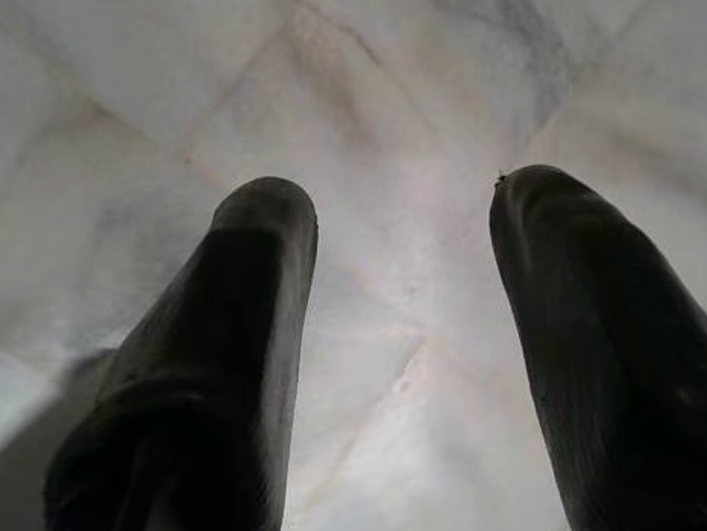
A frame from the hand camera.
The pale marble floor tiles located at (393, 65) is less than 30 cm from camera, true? no
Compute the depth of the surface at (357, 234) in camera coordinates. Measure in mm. around 654 mm
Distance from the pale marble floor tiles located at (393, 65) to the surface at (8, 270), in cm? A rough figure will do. around 44 cm
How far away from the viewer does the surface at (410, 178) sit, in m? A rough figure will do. around 0.66 m
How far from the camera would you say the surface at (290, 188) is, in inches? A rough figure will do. around 4 in
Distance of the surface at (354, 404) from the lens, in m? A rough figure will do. around 0.67 m
